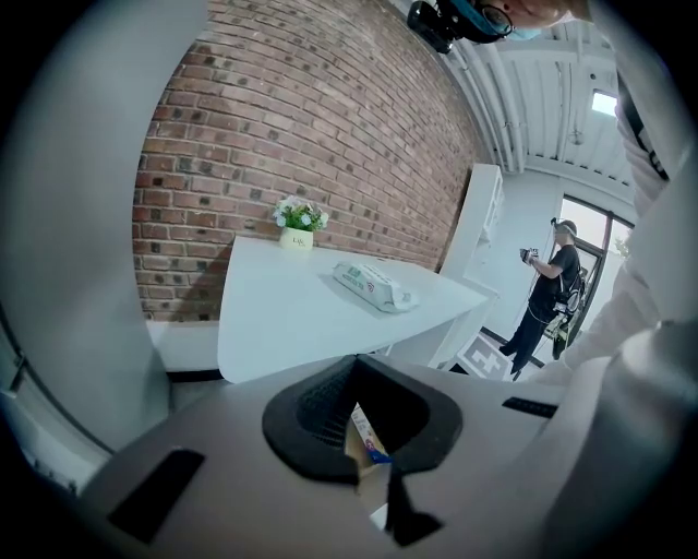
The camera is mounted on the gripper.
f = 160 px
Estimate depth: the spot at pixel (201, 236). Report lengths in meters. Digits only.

0.457

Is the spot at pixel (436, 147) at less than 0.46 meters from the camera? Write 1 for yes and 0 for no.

0

